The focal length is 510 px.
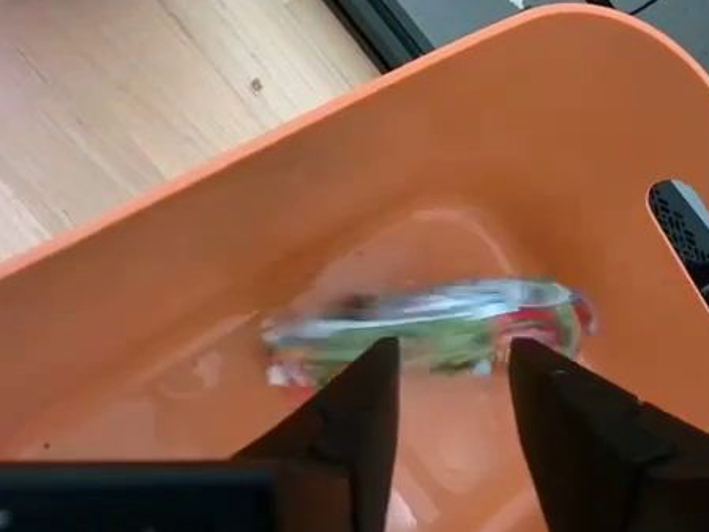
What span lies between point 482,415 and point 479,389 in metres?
0.012

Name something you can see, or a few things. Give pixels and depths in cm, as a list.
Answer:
- brown-and-silver granola bar (428, 330): 20.8 cm

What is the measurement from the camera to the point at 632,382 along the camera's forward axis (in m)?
0.215

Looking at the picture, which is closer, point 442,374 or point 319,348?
point 319,348

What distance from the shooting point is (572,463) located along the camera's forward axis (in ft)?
0.239

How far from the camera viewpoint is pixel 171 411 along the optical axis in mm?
208

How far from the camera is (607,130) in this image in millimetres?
161

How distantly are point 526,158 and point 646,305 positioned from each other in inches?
2.98

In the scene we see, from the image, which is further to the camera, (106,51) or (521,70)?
(106,51)

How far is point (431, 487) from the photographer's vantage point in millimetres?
219

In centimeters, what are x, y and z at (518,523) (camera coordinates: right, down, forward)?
(7.4, 11.5, 22.0)

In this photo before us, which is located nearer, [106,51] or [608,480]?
[608,480]

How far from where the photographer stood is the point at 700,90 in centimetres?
13.4

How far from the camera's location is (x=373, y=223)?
22.5 cm

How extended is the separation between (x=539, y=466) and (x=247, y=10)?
230 mm

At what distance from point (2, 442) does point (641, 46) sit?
0.784 feet

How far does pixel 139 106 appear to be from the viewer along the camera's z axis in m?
0.225

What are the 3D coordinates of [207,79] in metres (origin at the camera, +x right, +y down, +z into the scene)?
(-0.063, -0.081, 0.230)
